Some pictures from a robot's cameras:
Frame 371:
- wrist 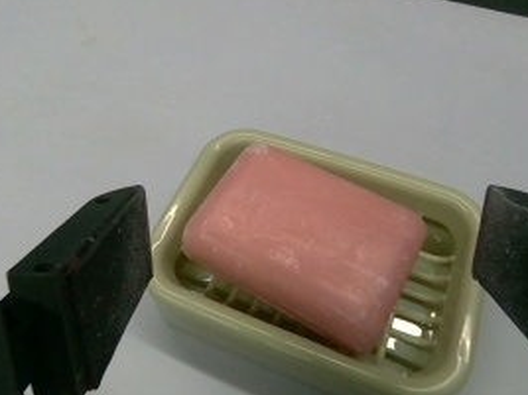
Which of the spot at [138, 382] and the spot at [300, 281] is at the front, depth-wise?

spot at [300, 281]

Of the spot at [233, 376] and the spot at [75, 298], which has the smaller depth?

spot at [75, 298]

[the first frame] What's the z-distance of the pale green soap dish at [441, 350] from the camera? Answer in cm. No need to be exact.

14

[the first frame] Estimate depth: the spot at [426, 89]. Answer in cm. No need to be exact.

24

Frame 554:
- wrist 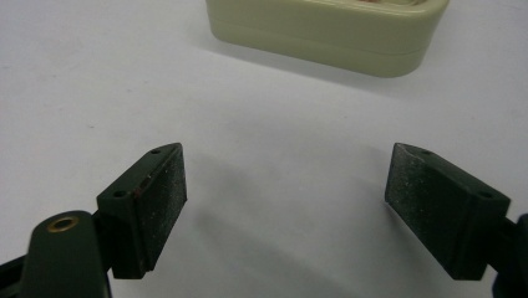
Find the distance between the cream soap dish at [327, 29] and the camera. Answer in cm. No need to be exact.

13

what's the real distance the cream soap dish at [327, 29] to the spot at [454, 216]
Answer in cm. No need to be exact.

10

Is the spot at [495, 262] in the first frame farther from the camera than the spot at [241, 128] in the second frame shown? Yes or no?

No

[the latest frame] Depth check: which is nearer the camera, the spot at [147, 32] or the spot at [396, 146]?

spot at [396, 146]

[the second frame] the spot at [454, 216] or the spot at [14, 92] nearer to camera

spot at [454, 216]

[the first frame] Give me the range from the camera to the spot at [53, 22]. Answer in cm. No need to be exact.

29

